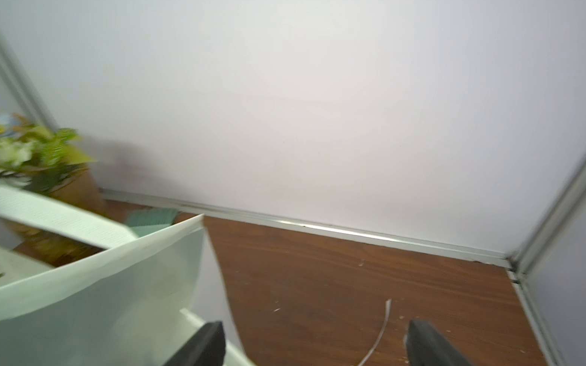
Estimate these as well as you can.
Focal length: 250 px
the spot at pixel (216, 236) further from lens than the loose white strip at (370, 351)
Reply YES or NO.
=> YES
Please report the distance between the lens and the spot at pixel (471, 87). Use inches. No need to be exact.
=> Maybe 15 in.
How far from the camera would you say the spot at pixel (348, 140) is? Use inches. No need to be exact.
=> I'd estimate 19 in.
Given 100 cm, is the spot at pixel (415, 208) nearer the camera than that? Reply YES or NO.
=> YES
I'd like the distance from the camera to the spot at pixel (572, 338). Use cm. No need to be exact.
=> Estimated at 37 cm.
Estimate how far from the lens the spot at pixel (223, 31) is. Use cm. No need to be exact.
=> 45 cm, roughly.
